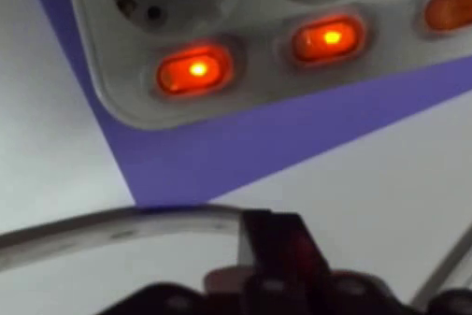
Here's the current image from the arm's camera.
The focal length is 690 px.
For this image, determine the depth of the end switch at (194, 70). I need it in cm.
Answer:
Depth: 20.5 centimeters.
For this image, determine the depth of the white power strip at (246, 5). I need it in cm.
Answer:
Depth: 20.0 centimeters.
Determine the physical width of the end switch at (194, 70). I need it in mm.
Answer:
Probably around 14 millimeters.
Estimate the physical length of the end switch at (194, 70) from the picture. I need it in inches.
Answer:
It comes to about 0.9 inches.
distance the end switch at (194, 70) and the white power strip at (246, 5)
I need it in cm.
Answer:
Best guess: 2.4 centimeters.
